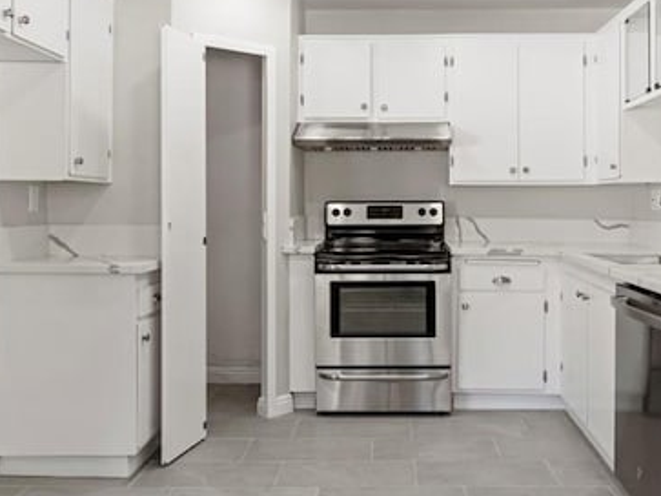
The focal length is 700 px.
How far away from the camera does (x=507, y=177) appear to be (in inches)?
166

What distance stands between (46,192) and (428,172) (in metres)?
2.28

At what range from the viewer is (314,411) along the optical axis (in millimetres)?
4146

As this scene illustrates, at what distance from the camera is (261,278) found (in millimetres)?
4551

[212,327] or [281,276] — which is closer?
[281,276]

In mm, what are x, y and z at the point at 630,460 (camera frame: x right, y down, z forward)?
(1098, 774, 2510)

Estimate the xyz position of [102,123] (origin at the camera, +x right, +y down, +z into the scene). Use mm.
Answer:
(-1115, -619, 3542)

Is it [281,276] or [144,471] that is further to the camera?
[281,276]

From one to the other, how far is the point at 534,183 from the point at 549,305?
77 cm

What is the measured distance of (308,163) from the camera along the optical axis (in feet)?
15.2

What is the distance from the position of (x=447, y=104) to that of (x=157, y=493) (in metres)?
2.64

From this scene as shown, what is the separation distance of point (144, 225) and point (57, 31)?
102 cm

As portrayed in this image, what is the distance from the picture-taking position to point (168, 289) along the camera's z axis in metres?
3.25

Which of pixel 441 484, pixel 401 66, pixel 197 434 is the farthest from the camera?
pixel 401 66

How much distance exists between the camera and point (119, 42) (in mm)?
3629

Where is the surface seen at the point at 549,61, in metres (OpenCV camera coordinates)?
(1.33, -1.14, 4.12)

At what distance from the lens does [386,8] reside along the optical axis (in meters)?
4.53

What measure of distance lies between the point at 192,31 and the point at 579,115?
2.30 metres

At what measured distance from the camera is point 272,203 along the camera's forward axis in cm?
403

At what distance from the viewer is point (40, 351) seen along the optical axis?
10.5ft

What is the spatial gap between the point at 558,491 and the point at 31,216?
274cm

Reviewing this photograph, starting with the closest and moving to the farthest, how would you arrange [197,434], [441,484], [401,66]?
[441,484] < [197,434] < [401,66]

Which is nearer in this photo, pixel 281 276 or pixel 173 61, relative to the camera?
pixel 173 61
